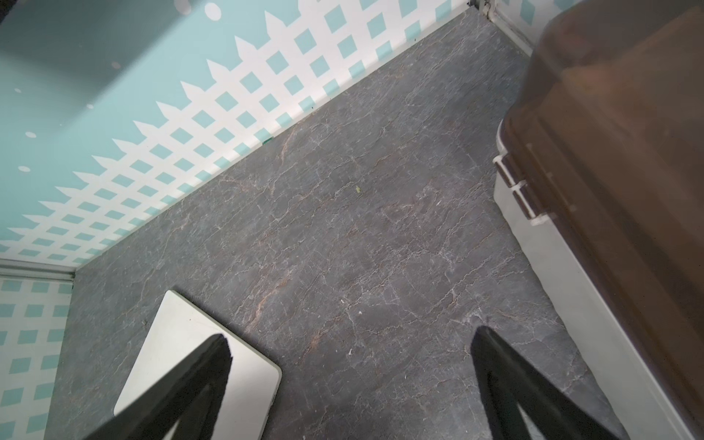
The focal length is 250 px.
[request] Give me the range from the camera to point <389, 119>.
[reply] Approximately 17in
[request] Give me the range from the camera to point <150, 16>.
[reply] Approximately 14in
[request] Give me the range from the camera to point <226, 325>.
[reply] Approximately 17in
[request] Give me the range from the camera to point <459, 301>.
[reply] Approximately 12in
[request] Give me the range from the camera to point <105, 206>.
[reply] Approximately 23in
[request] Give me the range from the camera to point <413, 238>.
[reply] Approximately 13in
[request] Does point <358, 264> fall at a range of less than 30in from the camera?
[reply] Yes
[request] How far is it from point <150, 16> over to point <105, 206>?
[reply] Approximately 18in
